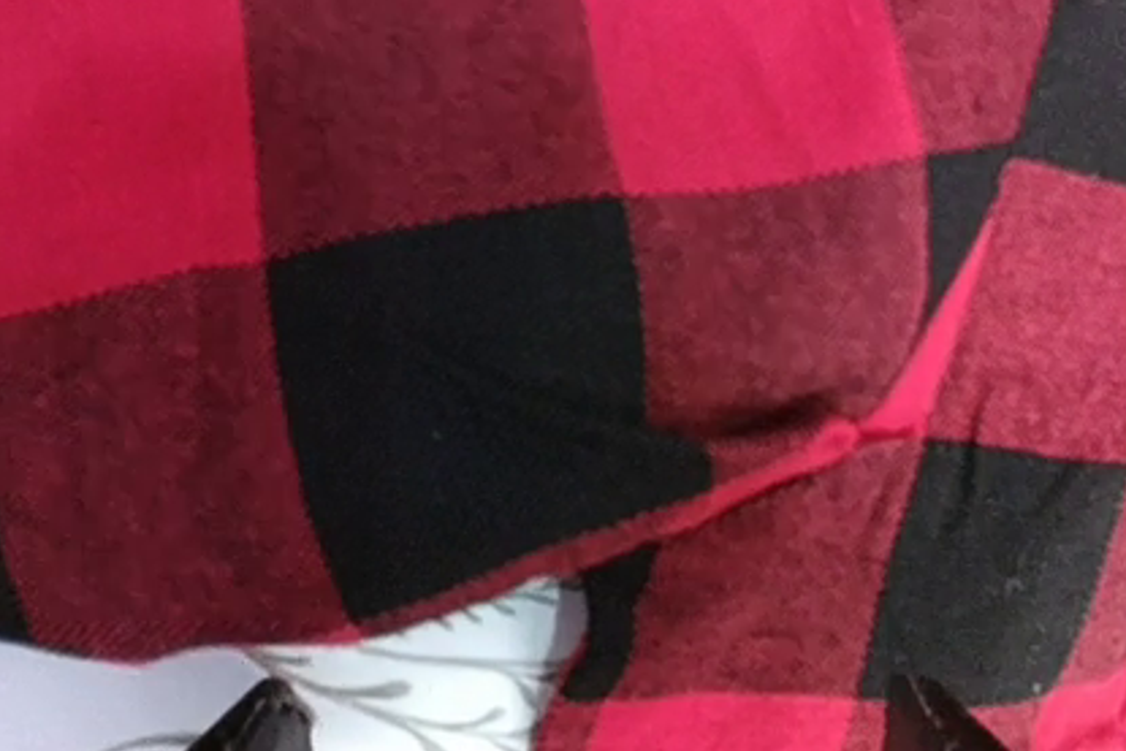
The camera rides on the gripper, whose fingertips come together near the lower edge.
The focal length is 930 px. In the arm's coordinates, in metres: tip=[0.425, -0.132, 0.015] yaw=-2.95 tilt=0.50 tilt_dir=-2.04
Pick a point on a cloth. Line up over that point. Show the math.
Cloth: pixel (785, 131)
Spot straight below the gripper: (563, 677)
Offset right in the image ≈ 0.026 m
Offset up in the image ≈ 0.065 m
Image right, in the arm's axes = (cos(yaw), sin(yaw)) = (cos(-2.95), sin(-2.95)) = (-0.982, -0.190)
Image up, in the arm's axes = (-sin(yaw), cos(yaw)) = (0.190, -0.982)
Move = offset right × image right + offset up × image up = 0.026 × (-0.982, -0.190) + 0.065 × (0.190, -0.982) = (-0.013, -0.069) m
Target = tip + move = (0.425, -0.132) + (-0.013, -0.069) = (0.412, -0.201) m
Length of the move = √((-0.013)² + (-0.069)²) = 0.070 m
Lined up before the move (within 0.02 m)? 0.070 ≥ 0.02, so no
